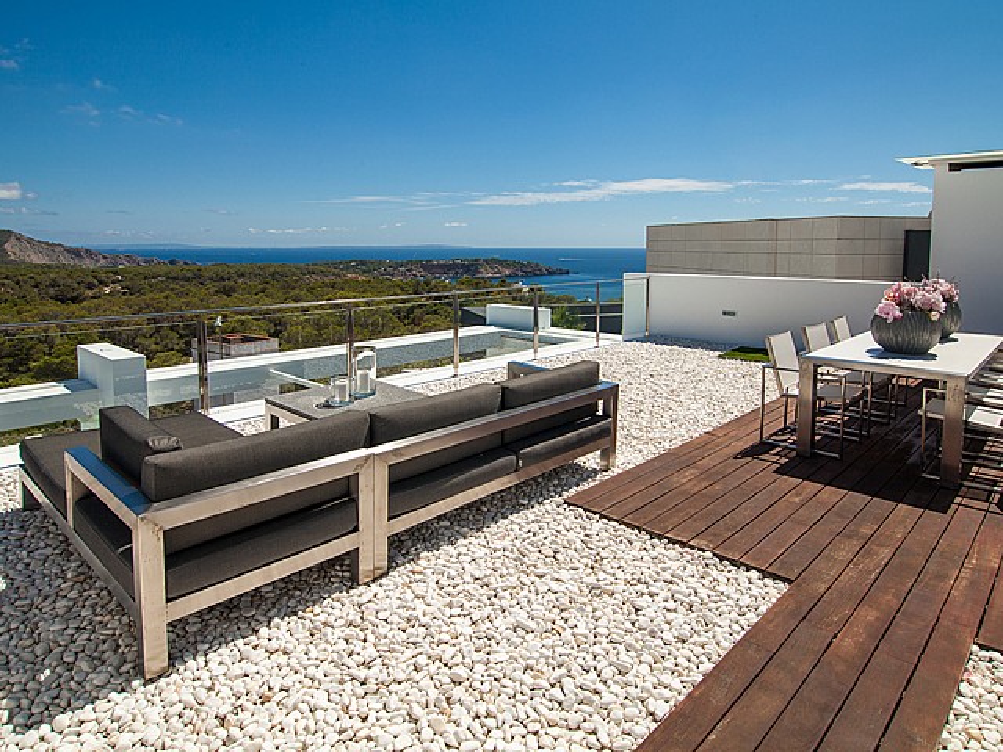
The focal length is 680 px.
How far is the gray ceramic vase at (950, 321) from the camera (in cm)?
573.0
